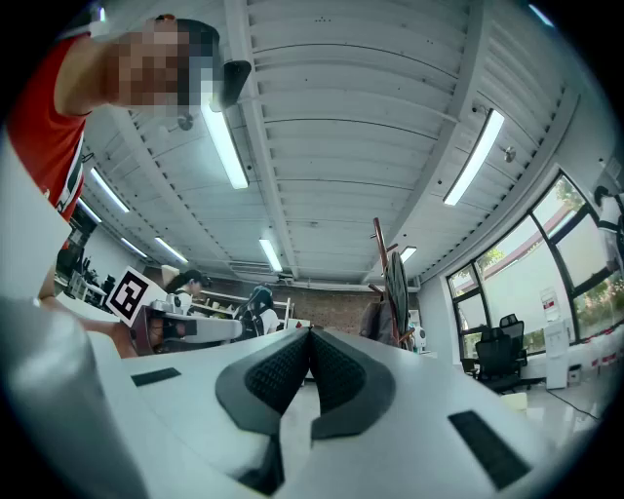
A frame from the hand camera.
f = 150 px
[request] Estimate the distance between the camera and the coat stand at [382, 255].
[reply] It's about 0.61 metres away.
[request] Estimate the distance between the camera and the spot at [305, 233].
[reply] It's about 2.78 metres away.
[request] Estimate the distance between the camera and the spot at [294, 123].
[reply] It's about 1.25 metres away.
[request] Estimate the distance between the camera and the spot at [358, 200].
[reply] It's about 2.04 metres away.
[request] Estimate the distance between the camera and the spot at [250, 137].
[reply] It's about 1.26 metres away.
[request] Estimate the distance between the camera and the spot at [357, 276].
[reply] It's about 4.24 metres away.
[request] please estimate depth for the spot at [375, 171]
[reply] It's about 1.63 metres away.
